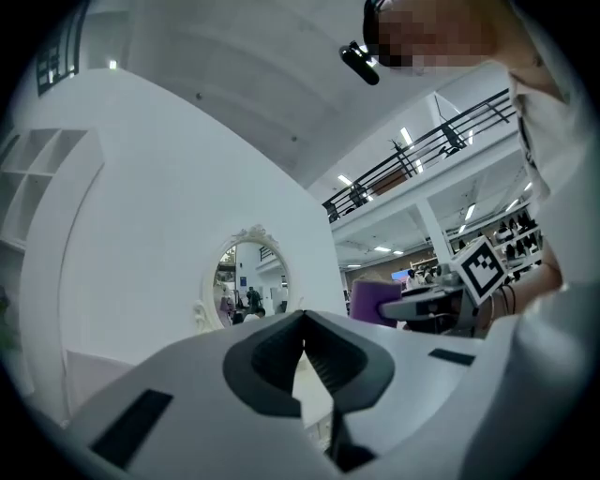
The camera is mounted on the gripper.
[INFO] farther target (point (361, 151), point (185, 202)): Point (361, 151).
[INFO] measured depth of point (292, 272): 35.3 inches.
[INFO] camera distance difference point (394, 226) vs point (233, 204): 104.4 inches.
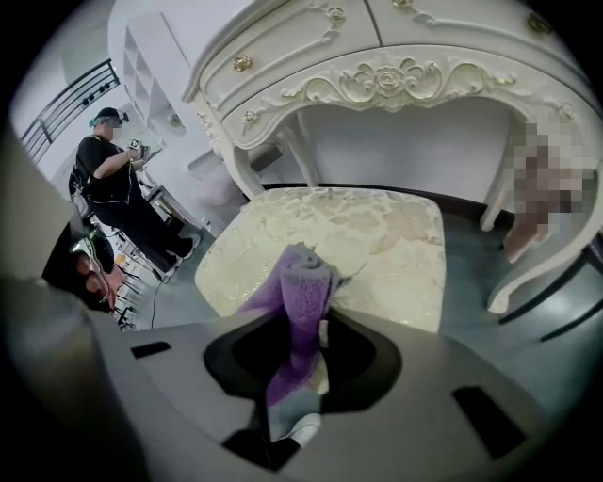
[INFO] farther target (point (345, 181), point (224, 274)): Point (345, 181).
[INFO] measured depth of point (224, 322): 2.8 inches.
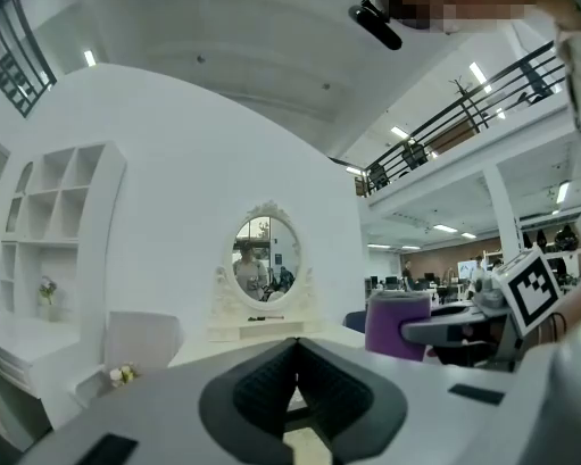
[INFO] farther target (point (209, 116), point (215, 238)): Point (209, 116).
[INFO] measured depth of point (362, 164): 193.4 inches.
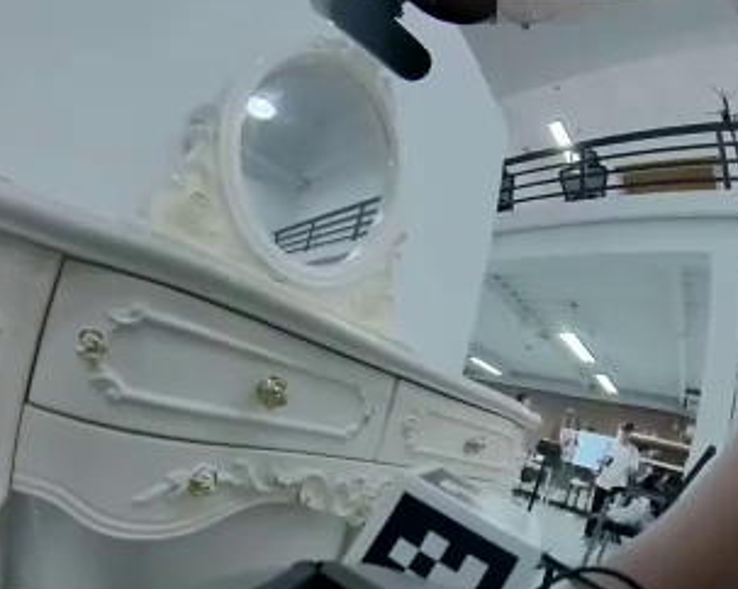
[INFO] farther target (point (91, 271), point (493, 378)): Point (493, 378).
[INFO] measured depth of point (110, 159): 23.1 inches.
